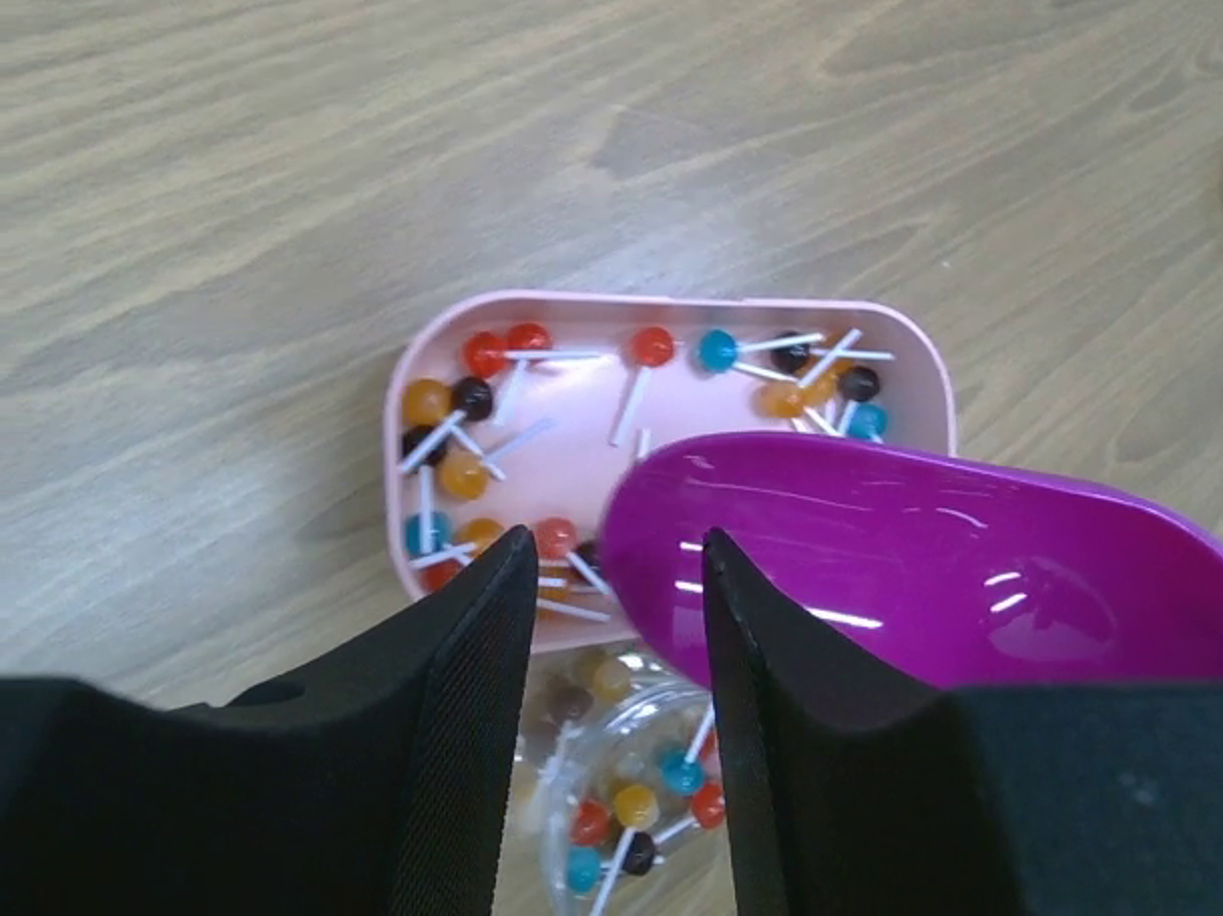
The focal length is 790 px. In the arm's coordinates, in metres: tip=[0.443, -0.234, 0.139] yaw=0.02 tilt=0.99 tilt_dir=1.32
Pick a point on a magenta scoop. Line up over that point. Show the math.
Magenta scoop: at (970, 573)
Where the gripper would land: (496, 520)
Error right in the picture ≈ 0.074 m
Error up in the picture ≈ -0.007 m
Picture right, in the arm's axes = (cos(yaw), sin(yaw)) = (cos(0.02), sin(0.02)) = (1.000, 0.020)
Picture up, in the arm's axes = (-sin(yaw), cos(yaw)) = (-0.020, 1.000)
Move = error right * picture right + error up * picture up = 0.074 * (1.000, 0.020) + (-0.007) * (-0.020, 1.000) = (0.074, -0.006) m
New position = tip + move = (0.443, -0.234) + (0.074, -0.006) = (0.517, -0.240) m
Length of the move = sqrt(0.074^2 + (-0.006)^2) = 0.074 m
Lined up already (within 0.02 m)? 0.074 >= 0.02, so no
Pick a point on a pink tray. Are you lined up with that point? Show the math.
Pink tray: at (565, 475)
Where the gripper would land: (496, 520)
Error right in the picture ≈ 0.022 m
Error up in the picture ≈ 0.016 m
Picture right, in the arm's axes = (cos(yaw), sin(yaw)) = (cos(0.02), sin(0.02)) = (1.000, 0.020)
Picture up, in the arm's axes = (-sin(yaw), cos(yaw)) = (-0.020, 1.000)
Move = error right * picture right + error up * picture up = 0.022 * (1.000, 0.020) + 0.016 * (-0.020, 1.000) = (0.022, 0.016) m
New position = tip + move = (0.443, -0.234) + (0.022, 0.016) = (0.465, -0.218) m
Length of the move = sqrt(0.022^2 + 0.016^2) = 0.027 m
Lined up (within 0.02 m)? 0.027 >= 0.02, so no
